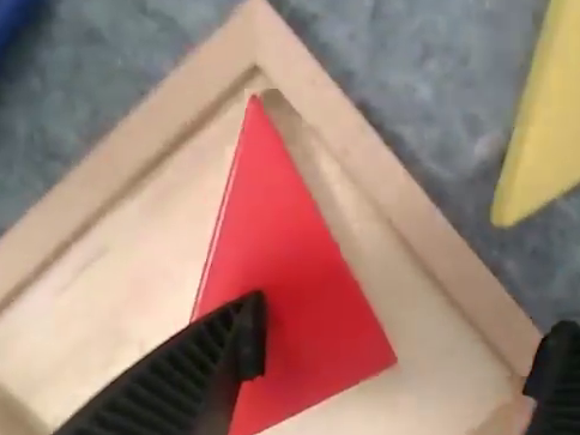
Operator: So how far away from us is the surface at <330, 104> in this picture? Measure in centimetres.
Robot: Roughly 11.3 cm from the viewpoint.
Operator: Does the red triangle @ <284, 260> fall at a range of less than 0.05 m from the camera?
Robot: no
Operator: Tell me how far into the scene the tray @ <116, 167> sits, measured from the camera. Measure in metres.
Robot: It's roughly 0.117 m from the lens.
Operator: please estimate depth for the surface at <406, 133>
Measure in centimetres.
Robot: About 11.9 cm from the camera.
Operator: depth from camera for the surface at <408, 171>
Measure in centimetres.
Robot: About 12.0 cm.
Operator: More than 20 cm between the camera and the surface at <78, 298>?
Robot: no
